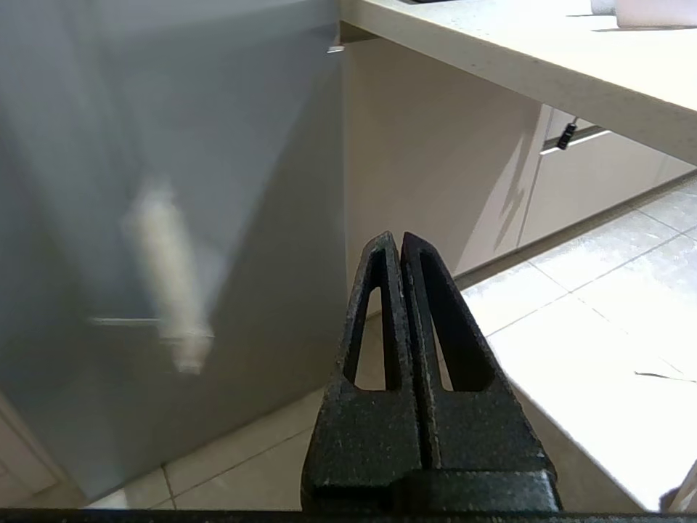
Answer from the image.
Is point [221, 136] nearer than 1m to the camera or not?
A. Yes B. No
A
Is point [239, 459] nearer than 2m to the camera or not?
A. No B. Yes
B
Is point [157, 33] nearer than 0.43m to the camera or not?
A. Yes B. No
B
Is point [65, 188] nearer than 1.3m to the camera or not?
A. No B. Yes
B
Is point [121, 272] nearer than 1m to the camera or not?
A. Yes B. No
A
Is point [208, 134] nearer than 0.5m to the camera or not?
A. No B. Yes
A
